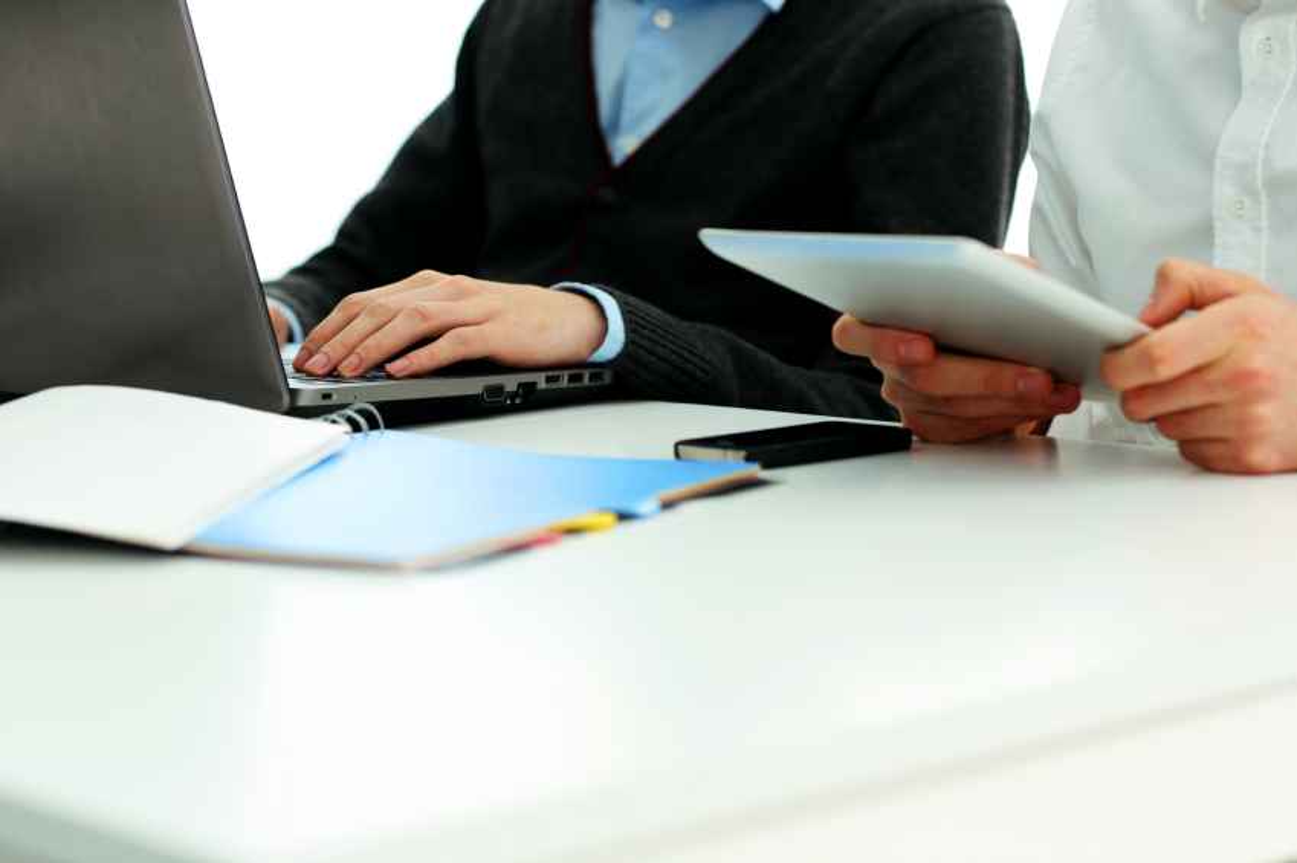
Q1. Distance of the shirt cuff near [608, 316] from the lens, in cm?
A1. 113.9cm

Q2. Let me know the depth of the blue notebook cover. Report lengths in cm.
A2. 79.5cm

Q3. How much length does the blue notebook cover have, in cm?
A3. 21.2cm

